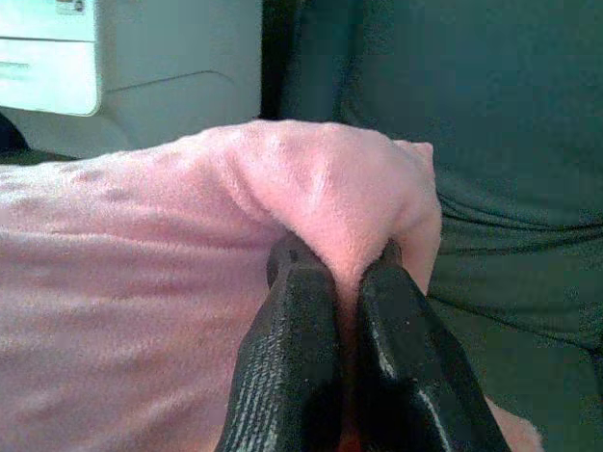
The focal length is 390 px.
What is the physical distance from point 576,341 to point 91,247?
2.200 feet

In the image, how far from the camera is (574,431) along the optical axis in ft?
1.504

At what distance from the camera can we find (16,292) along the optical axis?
97mm

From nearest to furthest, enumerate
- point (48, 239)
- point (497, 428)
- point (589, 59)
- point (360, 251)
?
point (497, 428) < point (360, 251) < point (48, 239) < point (589, 59)

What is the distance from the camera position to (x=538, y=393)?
1.626ft

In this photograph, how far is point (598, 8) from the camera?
0.487 meters

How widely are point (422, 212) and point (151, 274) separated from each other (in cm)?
7.4

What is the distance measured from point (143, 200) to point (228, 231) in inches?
1.14

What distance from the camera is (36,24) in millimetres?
440

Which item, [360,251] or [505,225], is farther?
[505,225]

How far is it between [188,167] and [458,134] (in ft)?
1.838

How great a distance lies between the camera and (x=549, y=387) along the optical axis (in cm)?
50.4

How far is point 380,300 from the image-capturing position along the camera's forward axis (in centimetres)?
6.8

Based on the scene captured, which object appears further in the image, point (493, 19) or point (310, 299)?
point (493, 19)

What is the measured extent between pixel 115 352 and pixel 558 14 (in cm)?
64.3

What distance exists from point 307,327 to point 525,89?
0.604 m

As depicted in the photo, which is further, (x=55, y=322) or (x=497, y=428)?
(x=55, y=322)

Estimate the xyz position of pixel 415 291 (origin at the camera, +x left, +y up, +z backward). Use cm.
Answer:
(-2.1, -1.2, -7.1)

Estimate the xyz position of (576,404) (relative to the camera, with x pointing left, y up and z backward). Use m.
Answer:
(-0.347, -0.224, -0.489)

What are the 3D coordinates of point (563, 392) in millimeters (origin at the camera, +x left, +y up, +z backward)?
(-338, -216, -501)

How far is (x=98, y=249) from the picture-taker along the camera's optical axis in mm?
106

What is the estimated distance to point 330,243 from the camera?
81mm

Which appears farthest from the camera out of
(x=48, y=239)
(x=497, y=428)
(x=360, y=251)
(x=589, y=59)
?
(x=589, y=59)
